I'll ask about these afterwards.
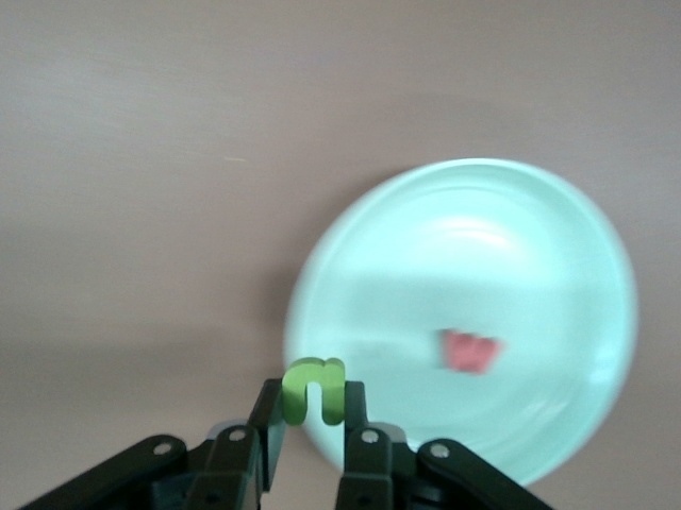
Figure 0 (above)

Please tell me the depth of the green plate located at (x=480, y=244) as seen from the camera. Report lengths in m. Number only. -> 0.244
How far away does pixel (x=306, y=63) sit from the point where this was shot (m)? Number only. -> 0.222
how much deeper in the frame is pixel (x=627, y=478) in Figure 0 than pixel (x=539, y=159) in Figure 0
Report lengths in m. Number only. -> 0.038
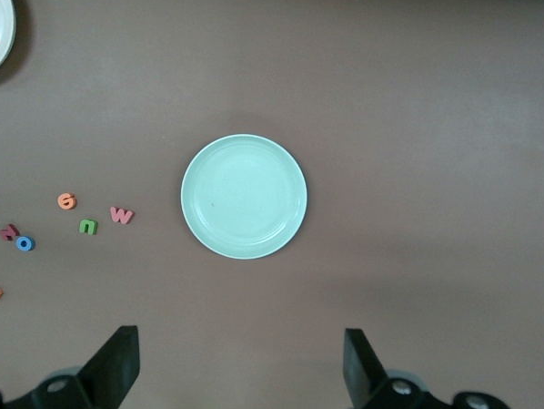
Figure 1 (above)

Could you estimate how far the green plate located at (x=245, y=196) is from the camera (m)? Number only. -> 0.578
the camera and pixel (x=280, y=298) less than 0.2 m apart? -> no
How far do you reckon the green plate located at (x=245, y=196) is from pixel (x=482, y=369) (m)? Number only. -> 0.532
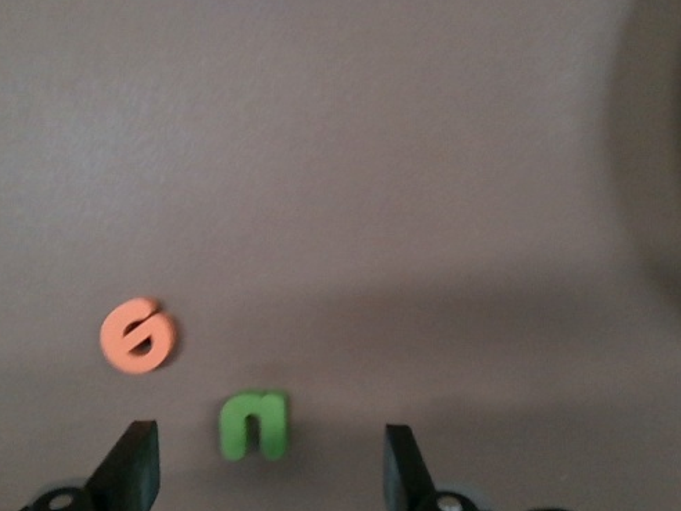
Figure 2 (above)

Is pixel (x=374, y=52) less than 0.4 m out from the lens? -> yes
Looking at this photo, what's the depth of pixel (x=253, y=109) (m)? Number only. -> 0.192
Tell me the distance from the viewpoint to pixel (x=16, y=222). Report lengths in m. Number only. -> 0.192
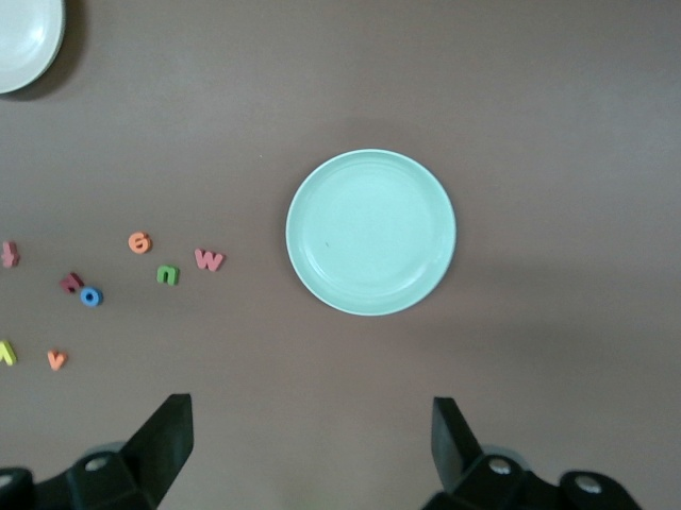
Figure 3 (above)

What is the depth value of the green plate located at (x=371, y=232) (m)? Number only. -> 0.507
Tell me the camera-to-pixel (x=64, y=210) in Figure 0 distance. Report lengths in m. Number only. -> 0.214
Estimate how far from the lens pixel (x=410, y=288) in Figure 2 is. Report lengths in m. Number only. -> 0.198
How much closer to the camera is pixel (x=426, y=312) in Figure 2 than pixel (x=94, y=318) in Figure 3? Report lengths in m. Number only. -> 0.361
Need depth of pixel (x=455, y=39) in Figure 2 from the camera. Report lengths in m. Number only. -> 0.192
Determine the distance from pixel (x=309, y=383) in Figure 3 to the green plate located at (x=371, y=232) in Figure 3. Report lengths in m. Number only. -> 0.224
